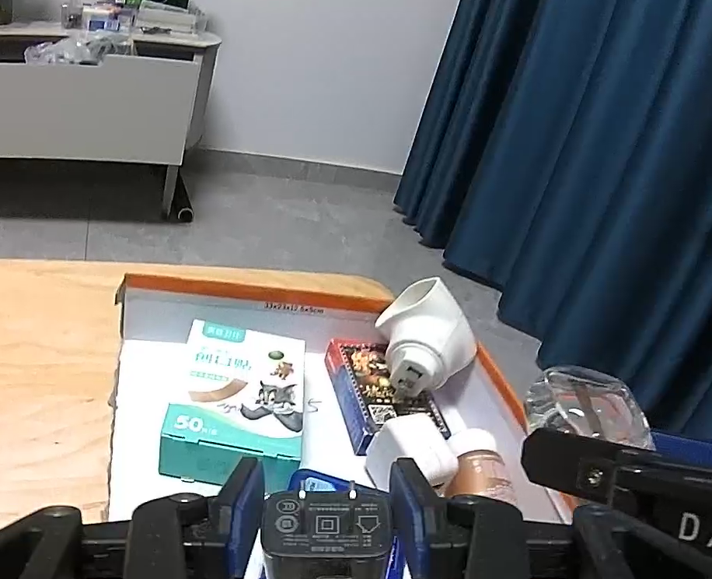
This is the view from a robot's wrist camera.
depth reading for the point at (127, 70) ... 42 inches.
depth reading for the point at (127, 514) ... 10 inches.
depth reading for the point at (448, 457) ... 11 inches.
